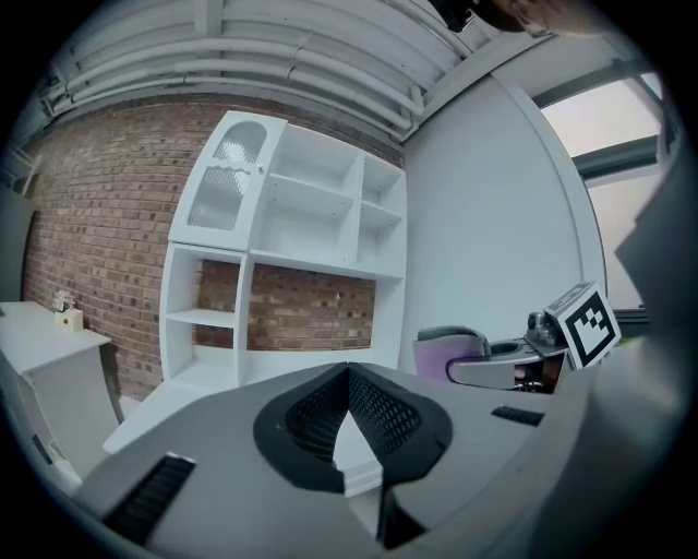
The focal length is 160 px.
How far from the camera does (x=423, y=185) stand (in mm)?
1137

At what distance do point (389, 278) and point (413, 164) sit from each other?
114.4 cm

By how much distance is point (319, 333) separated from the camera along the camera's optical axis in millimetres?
935

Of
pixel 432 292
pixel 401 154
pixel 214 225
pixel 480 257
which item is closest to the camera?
pixel 214 225

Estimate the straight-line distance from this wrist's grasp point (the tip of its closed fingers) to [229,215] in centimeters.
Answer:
63.2

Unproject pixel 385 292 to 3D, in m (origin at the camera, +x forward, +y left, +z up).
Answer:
(0.927, -0.210, -0.070)

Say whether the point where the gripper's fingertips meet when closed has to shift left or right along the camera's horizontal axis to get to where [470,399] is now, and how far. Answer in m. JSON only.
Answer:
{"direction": "right", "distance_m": 0.043}

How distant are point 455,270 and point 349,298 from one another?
675 mm

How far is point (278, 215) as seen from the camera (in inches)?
31.18

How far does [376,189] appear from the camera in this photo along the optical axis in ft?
3.38

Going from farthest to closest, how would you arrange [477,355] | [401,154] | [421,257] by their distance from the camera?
[401,154], [421,257], [477,355]

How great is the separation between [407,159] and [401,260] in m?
1.17

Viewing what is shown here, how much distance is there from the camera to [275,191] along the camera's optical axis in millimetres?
663

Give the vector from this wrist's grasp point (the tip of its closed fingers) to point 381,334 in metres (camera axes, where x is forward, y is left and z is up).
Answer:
(0.803, -0.179, -0.263)

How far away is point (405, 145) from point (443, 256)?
4.066 feet

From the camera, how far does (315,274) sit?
0.94 metres

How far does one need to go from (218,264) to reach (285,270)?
352mm

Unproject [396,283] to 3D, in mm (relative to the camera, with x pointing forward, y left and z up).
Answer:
(853, -253, -19)

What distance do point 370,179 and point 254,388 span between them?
44.55 inches

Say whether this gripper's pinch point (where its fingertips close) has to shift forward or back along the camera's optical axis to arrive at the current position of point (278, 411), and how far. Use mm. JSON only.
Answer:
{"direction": "back", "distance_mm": 62}

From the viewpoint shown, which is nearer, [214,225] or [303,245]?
[214,225]

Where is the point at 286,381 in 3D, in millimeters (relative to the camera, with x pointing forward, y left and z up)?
(75, 33, -53)

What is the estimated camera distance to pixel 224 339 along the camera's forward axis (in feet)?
2.22

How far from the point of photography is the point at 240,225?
49.3 centimetres

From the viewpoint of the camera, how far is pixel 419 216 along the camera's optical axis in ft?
3.81

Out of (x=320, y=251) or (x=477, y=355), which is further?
(x=320, y=251)

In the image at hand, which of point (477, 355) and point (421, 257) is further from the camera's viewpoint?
point (421, 257)
